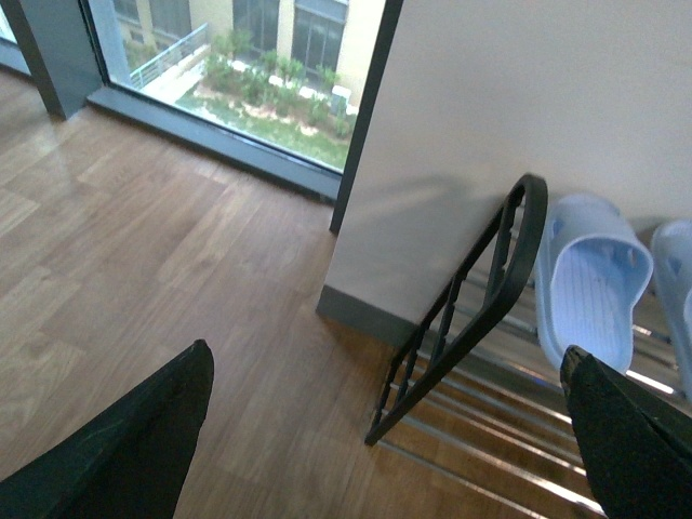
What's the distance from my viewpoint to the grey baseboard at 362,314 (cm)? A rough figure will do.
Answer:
roughly 88 cm
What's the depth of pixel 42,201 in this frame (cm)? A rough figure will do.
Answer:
roughly 100 cm
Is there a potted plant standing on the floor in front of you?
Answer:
No, I don't see a potted plant on the floor.
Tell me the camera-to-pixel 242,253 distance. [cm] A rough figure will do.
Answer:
roughly 101 cm
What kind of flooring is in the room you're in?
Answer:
Brown wood-look planks
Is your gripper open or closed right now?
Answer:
It's open
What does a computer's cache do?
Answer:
It keeps frequently used data close at hand so it can be retrieved faster.
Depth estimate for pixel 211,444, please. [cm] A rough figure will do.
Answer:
roughly 74 cm
